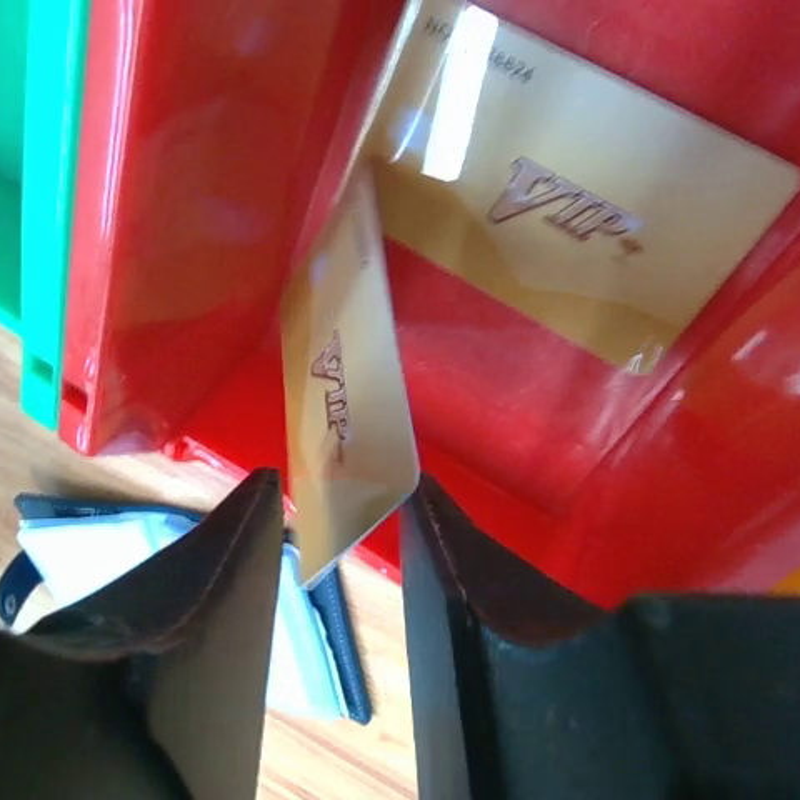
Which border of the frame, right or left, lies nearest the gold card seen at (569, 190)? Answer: right
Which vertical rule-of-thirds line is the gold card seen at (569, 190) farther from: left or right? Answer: left
